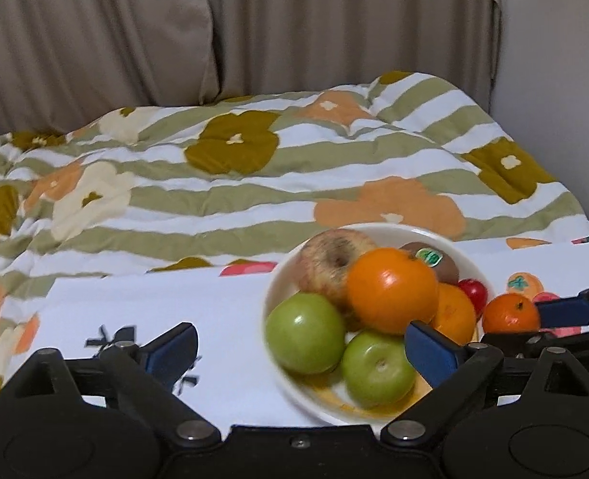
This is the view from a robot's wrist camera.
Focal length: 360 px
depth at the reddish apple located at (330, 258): 26 cm.
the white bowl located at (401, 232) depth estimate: 32 cm.
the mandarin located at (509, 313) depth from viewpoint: 18 cm.
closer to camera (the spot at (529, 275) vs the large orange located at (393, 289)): The large orange located at (393, 289).
